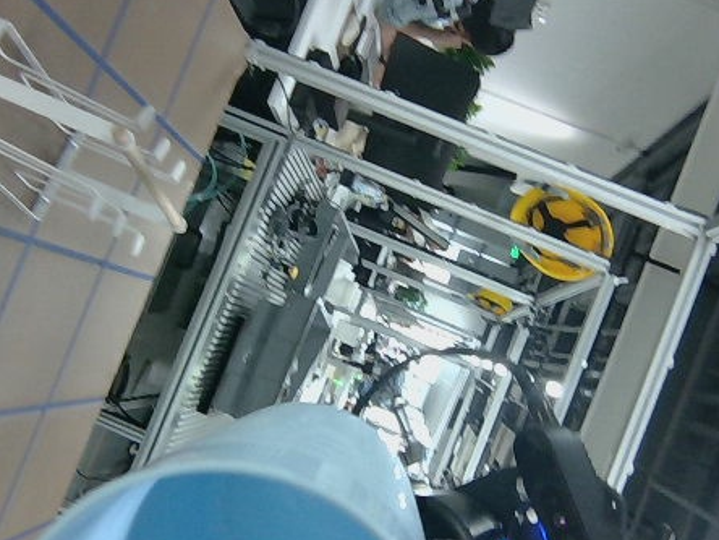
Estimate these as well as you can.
Okay, point <195, 90> versus point <344, 437>: which one's closer to the camera?
=> Point <344, 437> sits closer.
Okay, point <520, 151> versus point <248, 247>: which one's closer to the camera?
=> Point <520, 151> sits closer.
Okay, point <533, 513> versus point <269, 529>: which one's closer to the camera?
=> Point <269, 529> sits closer.
